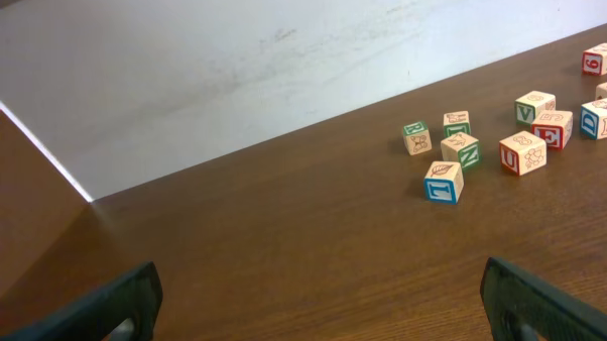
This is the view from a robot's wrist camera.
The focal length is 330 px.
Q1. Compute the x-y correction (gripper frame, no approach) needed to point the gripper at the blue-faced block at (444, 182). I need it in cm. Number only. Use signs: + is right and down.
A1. +12.1, +9.1

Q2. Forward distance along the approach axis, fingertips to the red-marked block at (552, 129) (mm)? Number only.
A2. 252

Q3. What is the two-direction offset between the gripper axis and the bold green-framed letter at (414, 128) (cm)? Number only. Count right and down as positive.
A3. +11.9, +7.8

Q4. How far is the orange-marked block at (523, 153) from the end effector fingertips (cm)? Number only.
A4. 30.7

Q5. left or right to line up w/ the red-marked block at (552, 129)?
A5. right

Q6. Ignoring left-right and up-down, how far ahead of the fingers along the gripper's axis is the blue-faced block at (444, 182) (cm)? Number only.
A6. 21.6

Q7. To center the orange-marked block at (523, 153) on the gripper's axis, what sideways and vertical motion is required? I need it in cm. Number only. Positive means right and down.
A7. +20.0, +6.4

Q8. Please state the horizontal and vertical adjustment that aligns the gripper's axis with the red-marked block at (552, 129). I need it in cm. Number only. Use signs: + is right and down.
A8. +24.1, +4.8

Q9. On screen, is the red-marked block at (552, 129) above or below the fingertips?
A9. above

